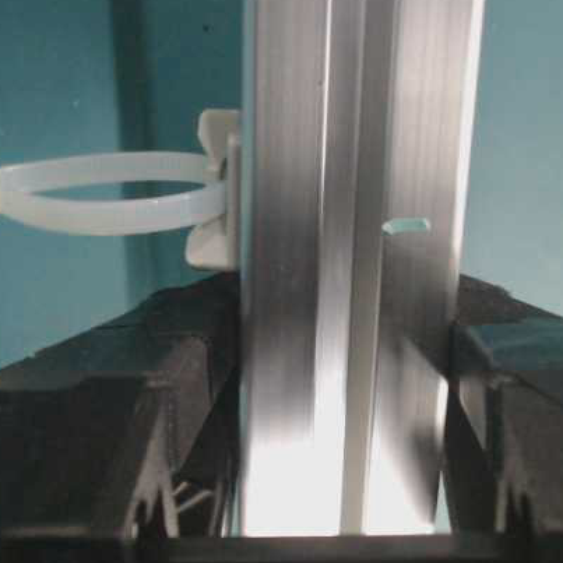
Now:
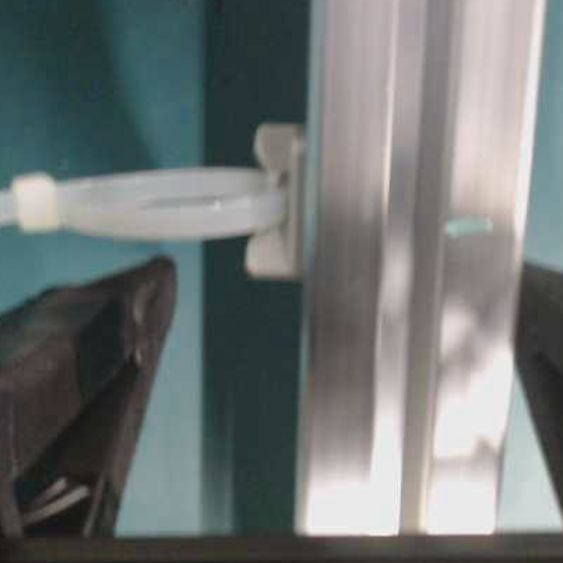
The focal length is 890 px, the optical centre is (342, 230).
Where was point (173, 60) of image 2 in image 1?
[163, 13]
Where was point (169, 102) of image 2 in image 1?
[162, 49]
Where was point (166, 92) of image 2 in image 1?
[159, 41]
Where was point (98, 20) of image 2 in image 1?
out of view
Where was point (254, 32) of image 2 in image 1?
out of view
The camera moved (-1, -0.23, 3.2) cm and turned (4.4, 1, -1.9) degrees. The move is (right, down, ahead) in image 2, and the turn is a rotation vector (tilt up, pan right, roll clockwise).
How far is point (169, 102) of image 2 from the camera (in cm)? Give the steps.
Match in image 1: (162, 49)
Lens distortion: small
With the camera's turn undone = (162, 49) rotated by (-4.4, -1, 1.9) degrees = (153, 113)
Shift in x = 153 - 169 = -16 px
Pixels from centre = 153 - 342 = -189 px
Depth = (focal length × move right - pixels from centre × move ahead) / shift = (890 × (-1) - (-189) × 3.2) / (-16) = (-890 - (-604.8)) / (-16) = -285.2 / (-16) = 17.8 cm
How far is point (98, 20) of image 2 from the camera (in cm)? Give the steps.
Match in image 1: out of view, so can't triangulate
Depth ≈ 16.6 cm
